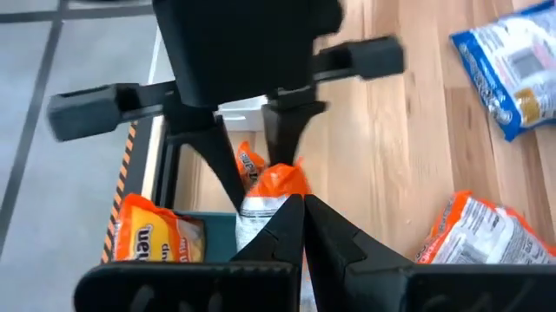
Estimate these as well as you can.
what is distance of point <63, 174> to the camera
Use a full sentence. In camera coordinates, point <63, 174> has a depth of 135.8 cm.
what is distance of point <61, 111> to the camera
Use a full sentence. In camera coordinates, point <61, 111> has a depth of 12.5 cm.
what is distance of point <534, 68> to the camera
Use a full sentence. In camera coordinates, point <534, 68> has a depth of 27.9 cm.
what is distance of point <113, 200> to the camera
Use a full sentence. In camera coordinates, point <113, 200> has a depth of 128.8 cm.
what is distance of point <414, 23> to the camera
Use a full sentence. In camera coordinates, point <414, 23> has a depth of 35.3 cm.
what is distance of point <23, 185> to the camera
Use a full sentence. In camera coordinates, point <23, 185> has a depth of 137.6 cm.
Need depth of point <366, 116> from the camera. Use a full sentence. The z-distance from the camera to point <366, 116> is 33.3 cm.
